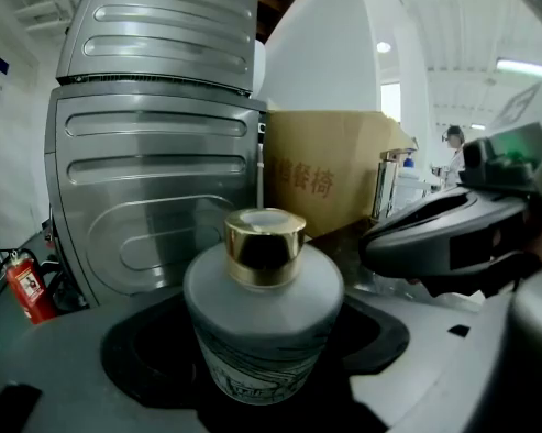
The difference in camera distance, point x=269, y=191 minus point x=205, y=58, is 0.45 metres.
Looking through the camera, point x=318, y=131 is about 0.48 metres away.
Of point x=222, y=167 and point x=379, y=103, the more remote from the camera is point x=379, y=103.
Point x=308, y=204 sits 0.57 metres from the camera.
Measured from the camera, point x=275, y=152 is 0.65 metres away.
